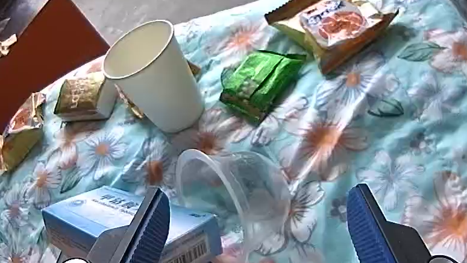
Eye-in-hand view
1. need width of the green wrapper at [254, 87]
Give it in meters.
Around 0.065 m.
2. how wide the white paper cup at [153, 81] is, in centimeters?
Around 5.8 cm.
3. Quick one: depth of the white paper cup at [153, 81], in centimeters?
Around 28.4 cm.
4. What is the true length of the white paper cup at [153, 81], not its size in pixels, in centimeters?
Around 10.1 cm.
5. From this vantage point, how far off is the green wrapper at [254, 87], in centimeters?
Around 31.6 cm.
